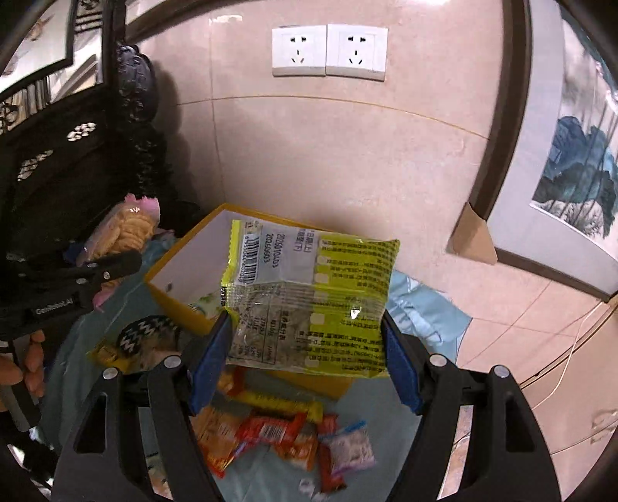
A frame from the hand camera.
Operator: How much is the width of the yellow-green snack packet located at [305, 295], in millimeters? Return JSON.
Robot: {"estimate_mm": 77}
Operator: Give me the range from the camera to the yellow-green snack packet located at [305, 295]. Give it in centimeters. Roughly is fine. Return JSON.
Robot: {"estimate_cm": 11}
